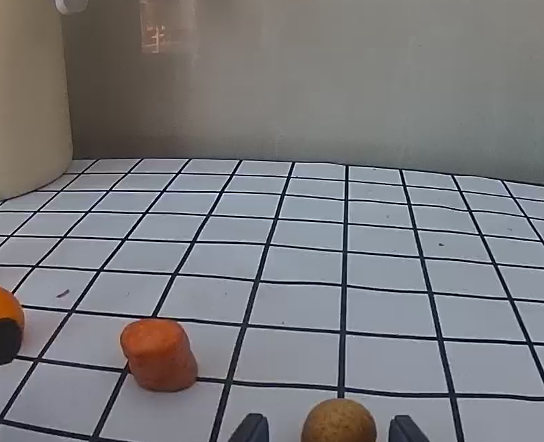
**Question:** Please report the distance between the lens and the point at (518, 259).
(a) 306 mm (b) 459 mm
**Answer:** (a)

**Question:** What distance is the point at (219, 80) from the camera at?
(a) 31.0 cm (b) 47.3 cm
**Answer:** (b)

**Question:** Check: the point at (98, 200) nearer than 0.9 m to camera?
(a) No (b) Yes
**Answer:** (b)

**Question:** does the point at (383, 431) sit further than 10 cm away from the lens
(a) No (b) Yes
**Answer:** (b)

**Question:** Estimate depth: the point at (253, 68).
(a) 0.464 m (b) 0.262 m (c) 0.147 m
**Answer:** (a)

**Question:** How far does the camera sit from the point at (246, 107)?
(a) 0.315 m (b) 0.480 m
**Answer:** (b)

